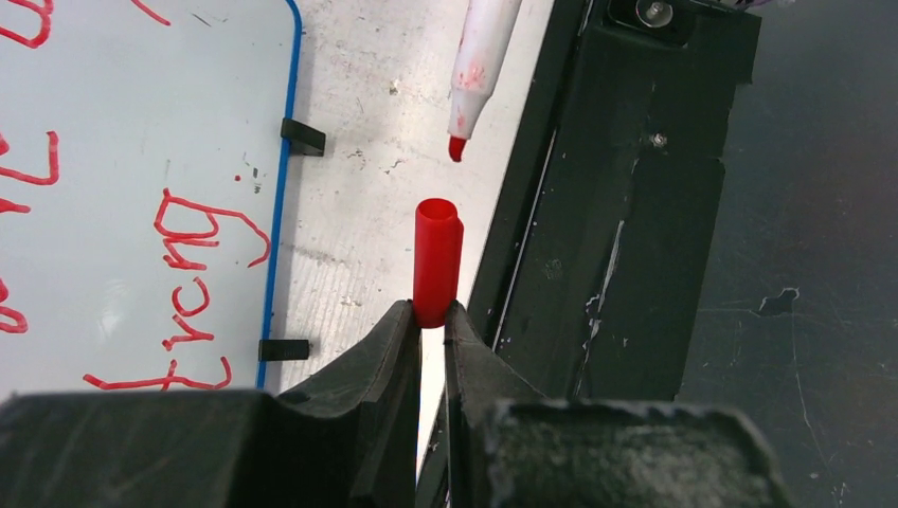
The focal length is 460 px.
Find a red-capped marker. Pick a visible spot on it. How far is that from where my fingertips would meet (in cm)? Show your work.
Where the fingertips would meet: pixel (430, 312), depth ~ 14.9 cm
Red-capped marker: pixel (437, 224), depth ~ 11.8 cm
Forward = object depth - fingertip depth = 11.8 - 14.9 = -3.1 cm
Right of the fingertips ~ 0.3 cm
Down from the fingertips ~ -2.6 cm
Distance = sqrt(forward**2 + right**2 + down**2) = sqrt((-3.1)**2 + 0.3**2 + (-2.6)**2) = 4.1 cm
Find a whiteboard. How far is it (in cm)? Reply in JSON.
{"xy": [147, 85], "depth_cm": 23.2}
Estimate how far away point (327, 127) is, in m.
0.333
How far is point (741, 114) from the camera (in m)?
0.354
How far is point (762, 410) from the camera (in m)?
0.324
